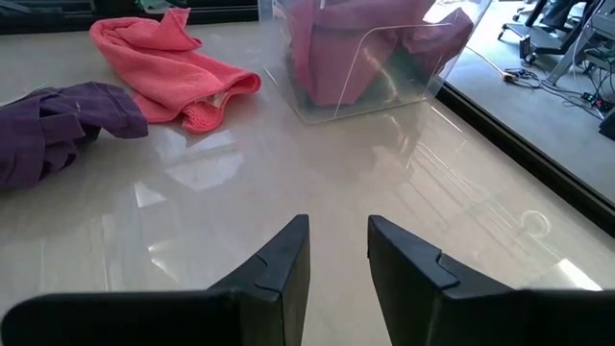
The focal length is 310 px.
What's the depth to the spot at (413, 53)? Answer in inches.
13.2 in

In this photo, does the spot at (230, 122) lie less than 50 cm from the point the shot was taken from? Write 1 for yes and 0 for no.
1

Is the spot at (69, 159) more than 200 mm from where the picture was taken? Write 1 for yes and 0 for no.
1

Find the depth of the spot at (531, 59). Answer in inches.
112.8 in

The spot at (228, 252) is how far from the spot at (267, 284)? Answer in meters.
0.183 m

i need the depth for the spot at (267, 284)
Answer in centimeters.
6.1 cm

